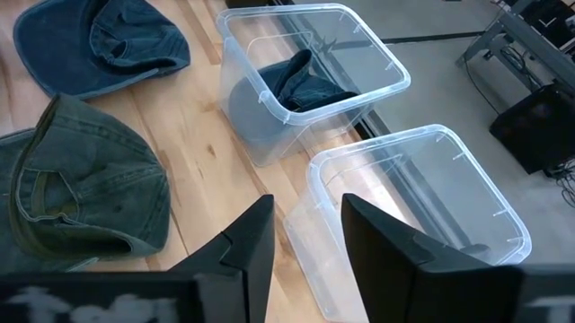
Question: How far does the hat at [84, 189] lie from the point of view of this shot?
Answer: Approximately 33.2 centimetres.

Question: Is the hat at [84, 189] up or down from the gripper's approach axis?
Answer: Down.

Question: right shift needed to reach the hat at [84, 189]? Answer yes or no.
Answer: No.

